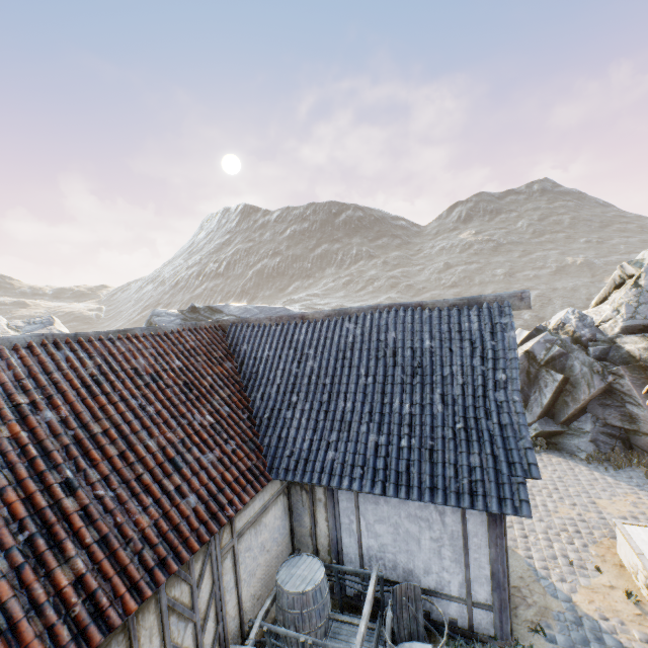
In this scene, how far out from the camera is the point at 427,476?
5.23 m

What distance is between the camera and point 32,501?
12.3 feet

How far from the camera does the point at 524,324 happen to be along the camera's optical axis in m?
43.0

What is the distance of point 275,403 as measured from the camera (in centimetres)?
723

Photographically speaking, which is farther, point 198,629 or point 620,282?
point 620,282

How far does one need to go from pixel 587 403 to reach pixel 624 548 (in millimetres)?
6857

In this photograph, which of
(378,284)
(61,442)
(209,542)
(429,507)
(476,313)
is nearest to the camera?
(61,442)

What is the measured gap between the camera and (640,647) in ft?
17.9

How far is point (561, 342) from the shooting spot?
44.9 feet

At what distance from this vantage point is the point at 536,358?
14.0 meters

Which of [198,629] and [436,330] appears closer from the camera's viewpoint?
[198,629]

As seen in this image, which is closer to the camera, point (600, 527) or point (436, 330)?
point (436, 330)

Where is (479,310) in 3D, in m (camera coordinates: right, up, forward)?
(3.22, 0.28, 6.71)

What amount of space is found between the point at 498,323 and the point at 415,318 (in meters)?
1.62

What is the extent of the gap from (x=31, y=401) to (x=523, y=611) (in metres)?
9.30

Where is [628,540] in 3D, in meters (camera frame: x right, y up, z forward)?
(6.36, -4.52, 6.77)

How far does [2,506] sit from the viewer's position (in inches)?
141

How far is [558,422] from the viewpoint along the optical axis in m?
12.8

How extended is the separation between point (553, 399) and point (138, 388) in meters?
14.6

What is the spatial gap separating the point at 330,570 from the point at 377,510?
73.4 inches

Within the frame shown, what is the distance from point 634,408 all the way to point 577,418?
1.74 meters

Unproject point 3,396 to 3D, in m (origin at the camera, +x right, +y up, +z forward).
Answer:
(-4.41, -1.00, 4.46)

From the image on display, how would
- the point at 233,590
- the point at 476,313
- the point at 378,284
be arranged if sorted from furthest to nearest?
the point at 378,284
the point at 476,313
the point at 233,590
